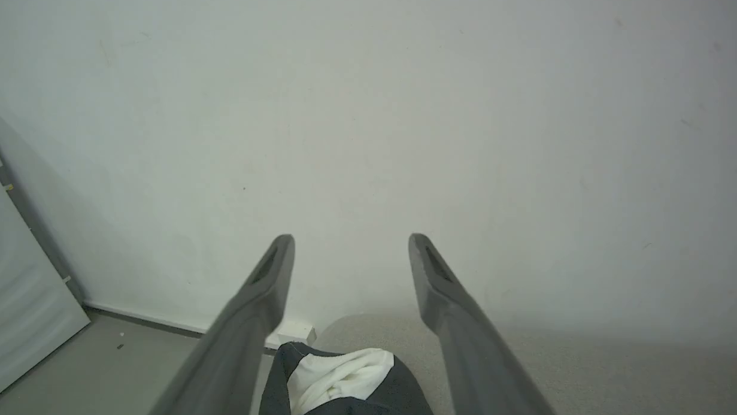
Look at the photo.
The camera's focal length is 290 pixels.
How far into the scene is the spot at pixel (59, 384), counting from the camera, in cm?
87.7
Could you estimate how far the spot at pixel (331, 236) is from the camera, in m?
0.654
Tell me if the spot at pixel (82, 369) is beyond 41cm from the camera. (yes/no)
Yes
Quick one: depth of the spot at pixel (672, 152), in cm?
38.7
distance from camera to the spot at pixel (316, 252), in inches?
27.2
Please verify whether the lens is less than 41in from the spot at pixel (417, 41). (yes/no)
Yes
